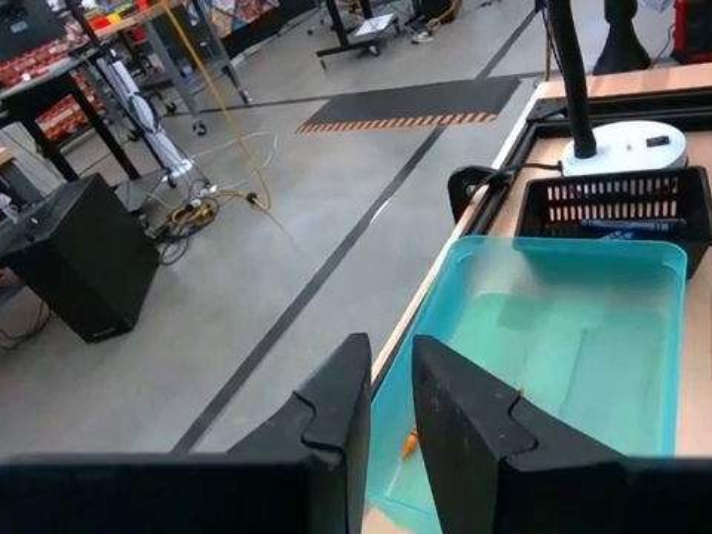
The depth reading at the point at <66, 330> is two hundred forty-two centimetres.
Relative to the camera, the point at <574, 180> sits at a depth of forty-nine centimetres.
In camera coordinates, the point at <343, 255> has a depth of two hundred ten centimetres.
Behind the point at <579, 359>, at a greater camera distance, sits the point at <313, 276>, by one hundred sixty-seven centimetres.
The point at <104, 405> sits one hundred eighty-eight centimetres from the camera.
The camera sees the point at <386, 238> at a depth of two hundred nine centimetres.
